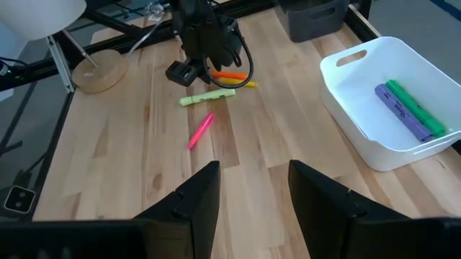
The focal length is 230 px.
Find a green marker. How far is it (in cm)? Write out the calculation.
Location: (220, 93)
Endpoints: (179, 102), (235, 90)
Apparent size = sqrt((235 - 179)^2 + (102 - 90)^2) = 57 px
Real size ≈ 12.3 cm
Depth = focal length * real size / apparent size = 230 * 12.3 / 57 = 49.6 cm
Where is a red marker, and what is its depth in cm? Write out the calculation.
Location: (205, 124)
Endpoints: (188, 148), (213, 114)
Apparent size = sqrt((213 - 188)^2 + (148 - 114)^2) = 42 px
Real size ≈ 8.5 cm
Depth = focal length * real size / apparent size = 230 * 8.5 / 42 = 46.5 cm
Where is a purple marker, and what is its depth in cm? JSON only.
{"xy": [423, 134], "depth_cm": 34.6}
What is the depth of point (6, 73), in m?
0.689
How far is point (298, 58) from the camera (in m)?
0.520
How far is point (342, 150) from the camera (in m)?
0.378
